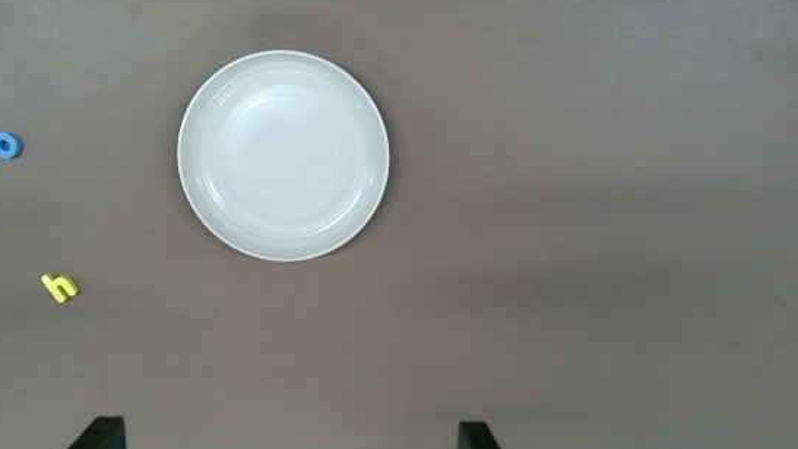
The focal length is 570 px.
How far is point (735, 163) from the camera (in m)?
0.547
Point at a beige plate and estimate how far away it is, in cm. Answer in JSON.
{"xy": [285, 155], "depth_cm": 55.0}
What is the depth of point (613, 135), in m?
0.544
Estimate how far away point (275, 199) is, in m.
0.560
